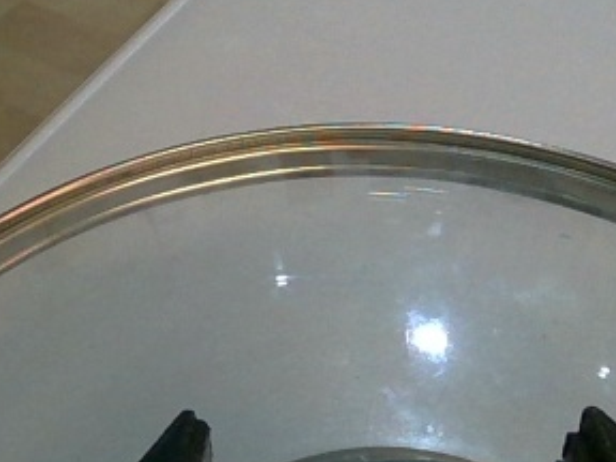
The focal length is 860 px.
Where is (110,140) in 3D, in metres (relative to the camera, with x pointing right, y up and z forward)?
(-0.090, 0.041, 0.392)

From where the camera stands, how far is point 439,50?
1.419ft

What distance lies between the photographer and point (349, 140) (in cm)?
20.3

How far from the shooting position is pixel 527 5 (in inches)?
17.95

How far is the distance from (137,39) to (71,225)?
264mm

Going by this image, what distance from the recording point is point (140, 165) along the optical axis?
19.6 cm

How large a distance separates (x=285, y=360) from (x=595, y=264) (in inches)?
2.86

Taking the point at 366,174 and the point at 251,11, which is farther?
the point at 251,11

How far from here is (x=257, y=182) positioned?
0.657 feet

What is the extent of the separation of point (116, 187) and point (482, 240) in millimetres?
84

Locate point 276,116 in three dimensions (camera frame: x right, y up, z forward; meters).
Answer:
(-0.014, 0.053, 0.402)

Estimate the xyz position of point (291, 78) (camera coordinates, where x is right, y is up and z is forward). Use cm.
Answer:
(-0.8, 7.4, 41.9)

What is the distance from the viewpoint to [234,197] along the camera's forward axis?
0.654ft

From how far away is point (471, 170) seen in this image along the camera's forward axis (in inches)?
7.83

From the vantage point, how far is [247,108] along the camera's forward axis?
0.406 metres

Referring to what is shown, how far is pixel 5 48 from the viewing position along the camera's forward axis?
164.7 centimetres

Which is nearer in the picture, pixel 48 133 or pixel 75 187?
pixel 75 187

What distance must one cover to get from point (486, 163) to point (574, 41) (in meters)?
0.269

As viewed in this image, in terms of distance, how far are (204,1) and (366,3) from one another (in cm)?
8.6

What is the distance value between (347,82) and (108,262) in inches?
9.69
